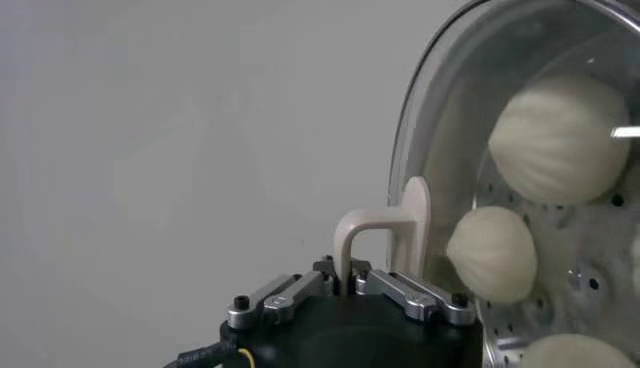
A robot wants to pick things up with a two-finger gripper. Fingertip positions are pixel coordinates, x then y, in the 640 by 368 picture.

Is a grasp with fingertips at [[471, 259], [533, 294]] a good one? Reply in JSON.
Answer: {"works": true}

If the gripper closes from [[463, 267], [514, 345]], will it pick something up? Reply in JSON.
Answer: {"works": false, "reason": "slips"}

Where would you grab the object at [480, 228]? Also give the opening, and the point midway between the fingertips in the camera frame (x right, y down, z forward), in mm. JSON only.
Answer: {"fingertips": [[492, 198], [495, 311]], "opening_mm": 89, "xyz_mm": [135, 54, 259]}

